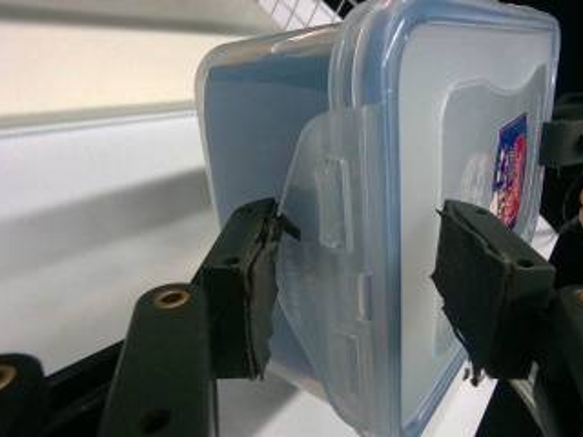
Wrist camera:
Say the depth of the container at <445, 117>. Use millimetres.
120 millimetres
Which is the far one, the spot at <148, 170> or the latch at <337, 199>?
the spot at <148, 170>
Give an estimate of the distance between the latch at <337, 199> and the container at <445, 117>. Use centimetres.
5.1 centimetres
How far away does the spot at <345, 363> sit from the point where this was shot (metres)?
0.115 metres
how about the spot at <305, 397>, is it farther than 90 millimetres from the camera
yes
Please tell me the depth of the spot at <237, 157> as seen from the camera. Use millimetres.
140 millimetres
